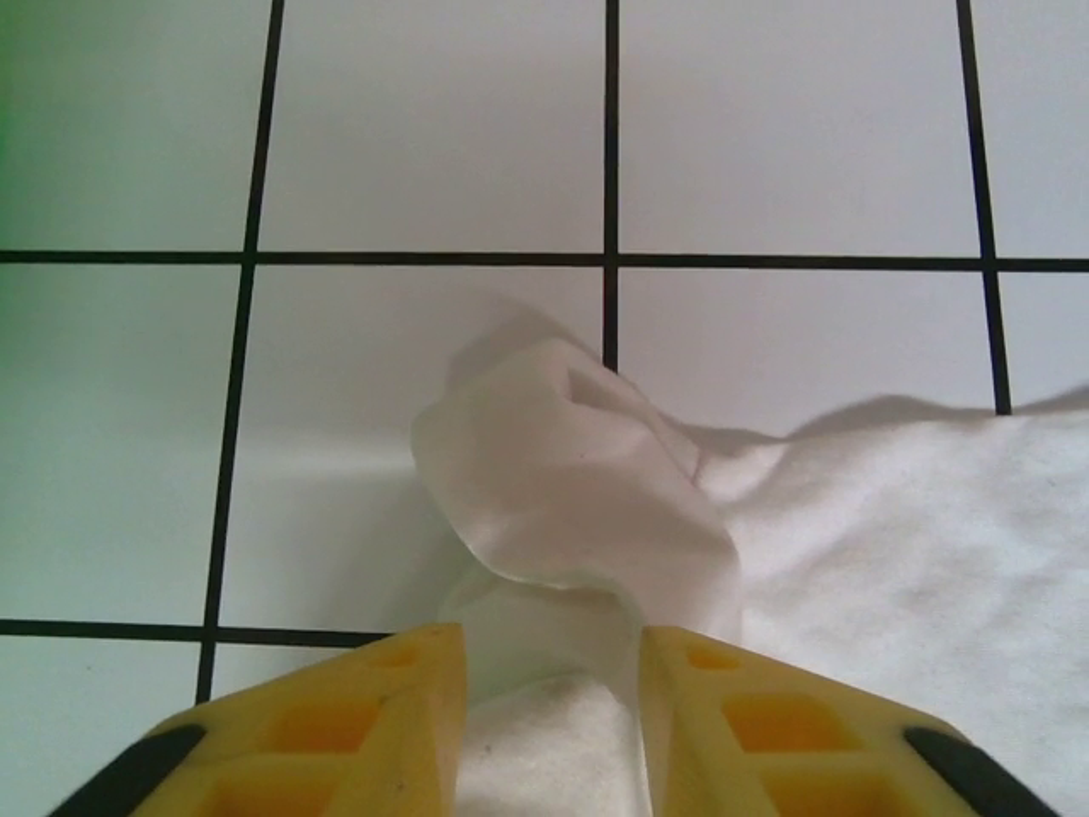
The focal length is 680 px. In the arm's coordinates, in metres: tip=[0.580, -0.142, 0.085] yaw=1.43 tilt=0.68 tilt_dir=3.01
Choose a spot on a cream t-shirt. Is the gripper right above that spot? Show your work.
Cream t-shirt: at (562, 458)
Spot straight below the gripper: (551, 618)
Offset right in the picture ~ 0.003 m
Offset up in the picture ~ 0.037 m
Picture right, in the arm's axes = (cos(yaw), sin(yaw)) = (cos(1.43), sin(1.43)) = (0.140, 0.990)
Picture up, in the arm's axes = (-sin(yaw), cos(yaw)) = (-0.990, 0.140)
Move = offset right * picture right + offset up * picture up = 0.003 * (0.140, 0.990) + 0.037 * (-0.990, 0.140) = (-0.036, 0.008) m
New position = tip + move = (0.580, -0.142) + (-0.036, 0.008) = (0.544, -0.134) m
Distance to move = sqrt((-0.036)**2 + 0.008**2) = 0.037 m
Lined up (within 0.02 m)? 0.037 >= 0.02, so no
